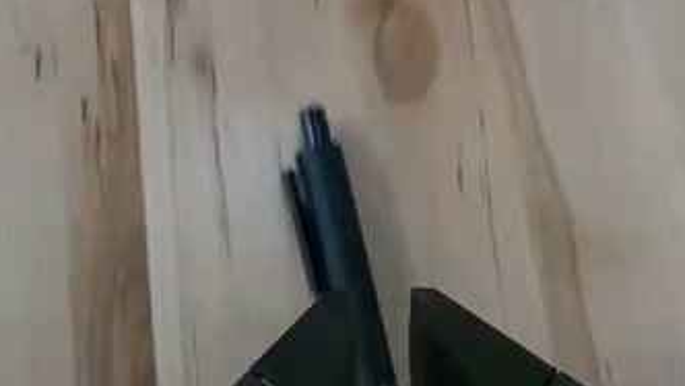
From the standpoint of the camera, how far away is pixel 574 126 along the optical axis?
0.546ft

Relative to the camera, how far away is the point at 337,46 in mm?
164

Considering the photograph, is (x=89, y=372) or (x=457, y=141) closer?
(x=89, y=372)

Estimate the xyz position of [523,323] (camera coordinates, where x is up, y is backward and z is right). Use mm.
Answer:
(-29, -151, 41)

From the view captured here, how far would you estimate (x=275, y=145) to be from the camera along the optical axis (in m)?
0.154

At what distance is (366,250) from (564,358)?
0.167ft

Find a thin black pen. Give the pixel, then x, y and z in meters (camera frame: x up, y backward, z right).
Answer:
(339, 221), at (-0.006, -0.147, -0.001)

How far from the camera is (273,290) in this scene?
0.477 ft

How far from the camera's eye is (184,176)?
150 millimetres

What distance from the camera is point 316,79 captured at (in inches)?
6.32

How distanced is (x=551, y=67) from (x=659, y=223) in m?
0.047

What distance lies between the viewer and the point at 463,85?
0.543ft

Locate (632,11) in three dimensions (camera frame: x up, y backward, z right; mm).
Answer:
(48, -178, 77)

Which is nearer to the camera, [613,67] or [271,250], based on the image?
[271,250]

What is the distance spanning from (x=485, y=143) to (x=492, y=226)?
0.020 m

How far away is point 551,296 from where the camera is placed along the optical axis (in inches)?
6.05

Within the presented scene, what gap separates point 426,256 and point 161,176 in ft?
0.204

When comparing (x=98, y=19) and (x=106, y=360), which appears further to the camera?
(x=98, y=19)

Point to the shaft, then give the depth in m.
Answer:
[372,384], 0.140 m
